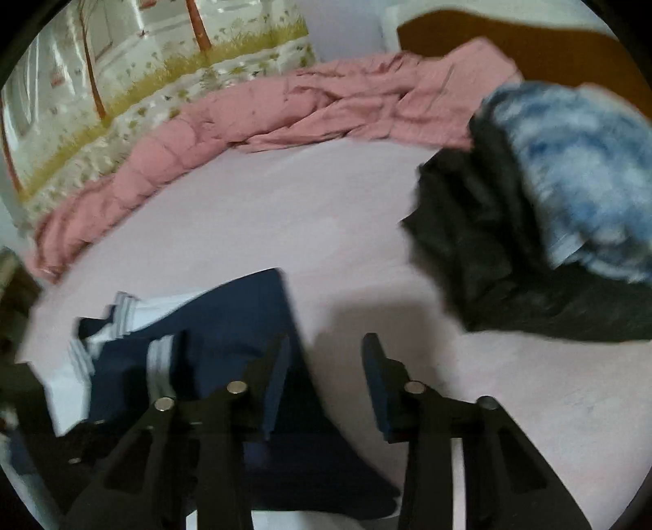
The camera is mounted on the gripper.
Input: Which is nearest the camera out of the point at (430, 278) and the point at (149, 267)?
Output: The point at (430, 278) is the nearer one.
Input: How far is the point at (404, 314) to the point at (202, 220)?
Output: approx 361 millimetres
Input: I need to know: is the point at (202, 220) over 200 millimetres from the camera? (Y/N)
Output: Y
